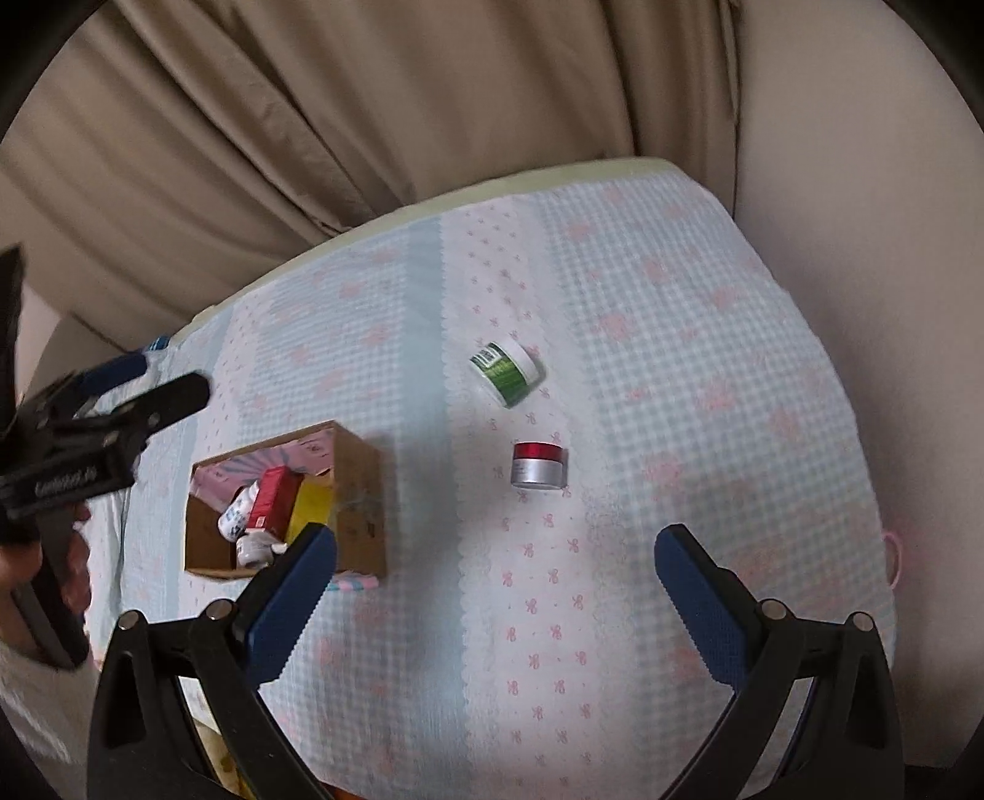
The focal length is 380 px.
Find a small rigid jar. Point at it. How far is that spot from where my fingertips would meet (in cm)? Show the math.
Where the fingertips would meet: pixel (497, 516), depth ≈ 12.9 cm
Small rigid jar: pixel (540, 465), depth ≈ 35.8 cm
Ahead = object depth - fingertip depth = 35.8 - 12.9 = 22.9 cm
Right of the fingertips ≈ 4.3 cm
Down from the fingertips ≈ 1.5 cm
Distance = √(ahead² + right² + down²) = √(22.9² + 4.3² + 1.5²) = 23.3 cm
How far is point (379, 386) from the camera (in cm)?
49.9
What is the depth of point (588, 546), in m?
0.345
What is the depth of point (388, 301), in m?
0.565
